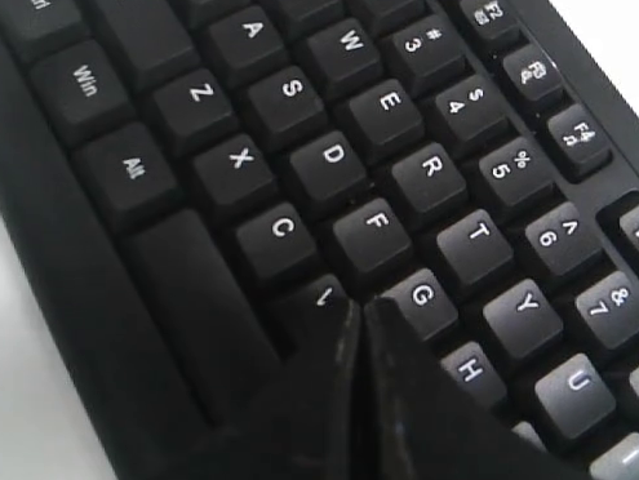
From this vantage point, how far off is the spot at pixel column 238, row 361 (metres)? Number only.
0.137
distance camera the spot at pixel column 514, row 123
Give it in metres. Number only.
0.156
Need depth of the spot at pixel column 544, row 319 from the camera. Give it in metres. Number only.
0.142
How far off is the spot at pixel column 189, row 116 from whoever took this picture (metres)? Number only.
0.149
